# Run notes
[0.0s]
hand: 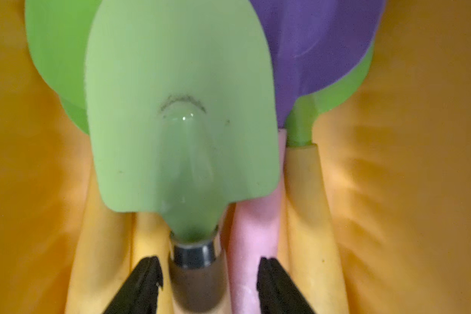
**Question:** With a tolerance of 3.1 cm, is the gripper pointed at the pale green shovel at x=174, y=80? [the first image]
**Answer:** No

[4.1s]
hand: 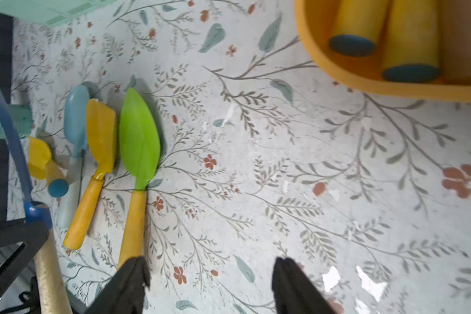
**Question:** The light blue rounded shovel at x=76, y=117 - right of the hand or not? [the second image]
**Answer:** No

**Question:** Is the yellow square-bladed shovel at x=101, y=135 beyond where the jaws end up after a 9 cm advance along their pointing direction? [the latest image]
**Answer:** Yes

